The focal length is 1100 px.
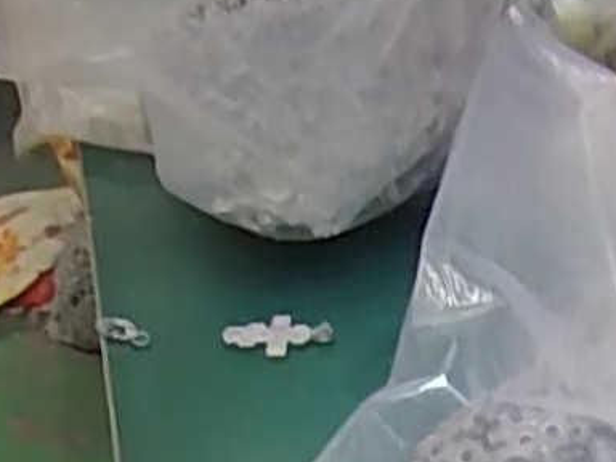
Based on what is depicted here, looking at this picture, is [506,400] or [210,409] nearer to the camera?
[506,400]

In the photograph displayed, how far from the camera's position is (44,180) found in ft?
7.495

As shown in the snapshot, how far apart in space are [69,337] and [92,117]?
3.378 feet

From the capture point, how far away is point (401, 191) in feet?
2.076

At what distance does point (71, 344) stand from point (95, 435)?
195mm

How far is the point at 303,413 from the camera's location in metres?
0.552

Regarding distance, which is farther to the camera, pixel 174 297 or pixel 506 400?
pixel 174 297

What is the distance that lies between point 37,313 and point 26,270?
102 mm

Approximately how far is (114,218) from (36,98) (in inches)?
5.55

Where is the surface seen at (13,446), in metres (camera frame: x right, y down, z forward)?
(-0.441, 0.325, 1.670)

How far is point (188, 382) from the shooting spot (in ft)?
1.936

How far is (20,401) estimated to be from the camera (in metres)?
1.735

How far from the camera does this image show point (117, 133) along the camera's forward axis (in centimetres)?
80.3

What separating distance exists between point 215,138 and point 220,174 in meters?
0.020

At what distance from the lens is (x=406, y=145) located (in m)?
0.607

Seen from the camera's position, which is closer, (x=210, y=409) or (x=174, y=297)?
(x=210, y=409)

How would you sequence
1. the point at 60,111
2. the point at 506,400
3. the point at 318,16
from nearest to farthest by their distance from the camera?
the point at 506,400 → the point at 318,16 → the point at 60,111

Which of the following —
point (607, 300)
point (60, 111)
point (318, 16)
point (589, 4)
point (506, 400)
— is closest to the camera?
point (506, 400)

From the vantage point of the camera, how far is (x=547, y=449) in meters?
0.458

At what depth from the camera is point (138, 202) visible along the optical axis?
74.3 cm

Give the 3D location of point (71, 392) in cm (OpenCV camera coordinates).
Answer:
(-36.5, 25.1, 172.2)

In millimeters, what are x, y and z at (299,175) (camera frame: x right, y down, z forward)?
(-4, -31, 624)

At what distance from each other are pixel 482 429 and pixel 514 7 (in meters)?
0.290
